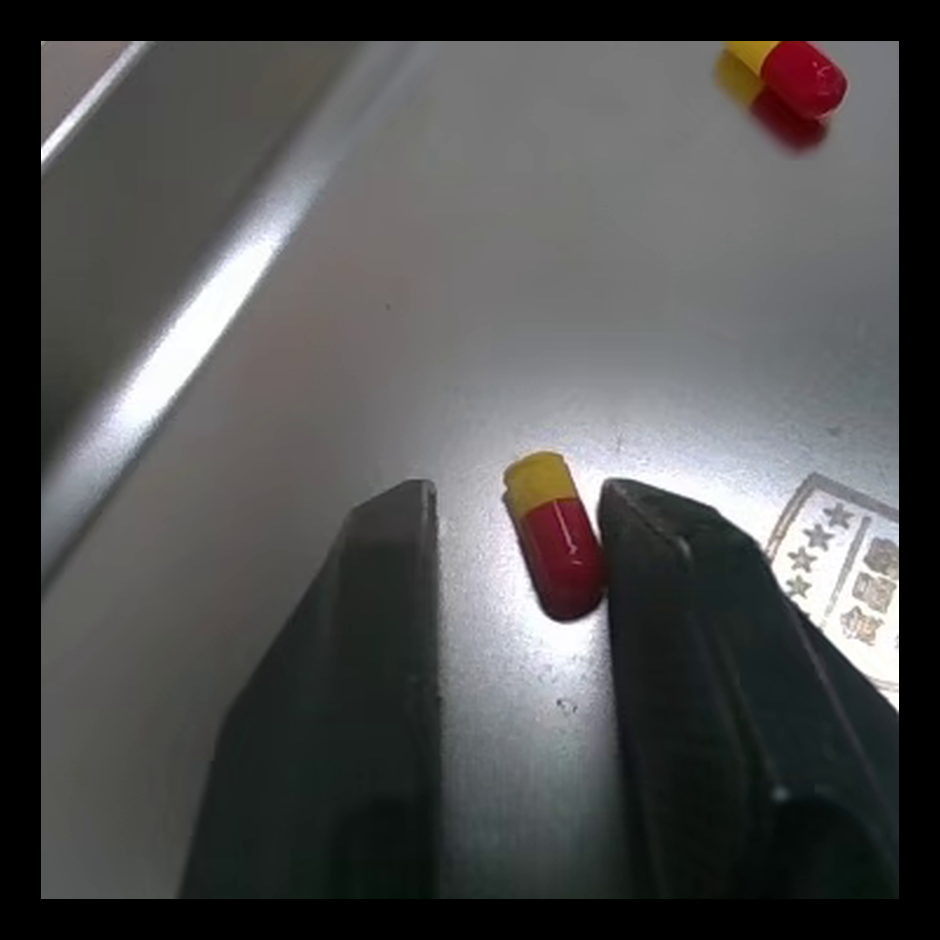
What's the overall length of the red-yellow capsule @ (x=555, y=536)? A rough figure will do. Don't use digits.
Two centimetres

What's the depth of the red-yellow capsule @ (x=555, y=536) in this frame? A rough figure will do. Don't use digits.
Ten centimetres

